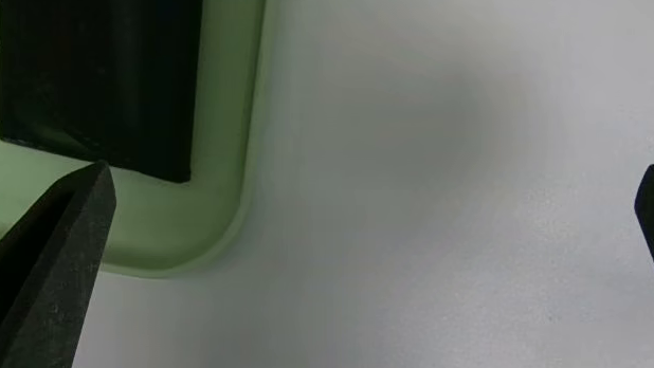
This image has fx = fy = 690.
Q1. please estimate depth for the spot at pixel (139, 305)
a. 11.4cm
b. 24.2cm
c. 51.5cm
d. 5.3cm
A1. b

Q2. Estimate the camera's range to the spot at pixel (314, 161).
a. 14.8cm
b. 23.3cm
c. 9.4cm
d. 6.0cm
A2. b

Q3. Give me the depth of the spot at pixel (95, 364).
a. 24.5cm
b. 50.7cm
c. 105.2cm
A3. a

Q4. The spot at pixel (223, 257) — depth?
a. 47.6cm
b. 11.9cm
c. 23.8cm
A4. c

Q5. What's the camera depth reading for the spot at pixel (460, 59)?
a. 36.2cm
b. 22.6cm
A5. b

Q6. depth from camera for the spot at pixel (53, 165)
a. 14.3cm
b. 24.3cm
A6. b

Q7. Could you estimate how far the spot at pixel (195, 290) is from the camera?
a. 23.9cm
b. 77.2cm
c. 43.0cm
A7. a

